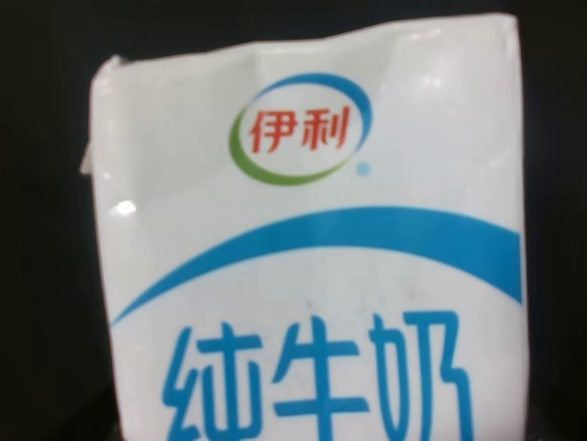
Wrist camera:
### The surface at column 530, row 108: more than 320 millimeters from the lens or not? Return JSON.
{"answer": false}

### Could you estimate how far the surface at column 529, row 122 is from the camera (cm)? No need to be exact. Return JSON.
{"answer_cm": 20}

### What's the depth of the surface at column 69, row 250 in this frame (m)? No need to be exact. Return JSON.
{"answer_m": 0.20}

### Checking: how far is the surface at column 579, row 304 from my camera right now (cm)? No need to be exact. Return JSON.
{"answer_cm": 20}

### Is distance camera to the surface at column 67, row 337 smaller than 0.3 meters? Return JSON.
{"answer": true}

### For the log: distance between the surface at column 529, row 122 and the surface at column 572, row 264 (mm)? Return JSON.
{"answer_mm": 53}

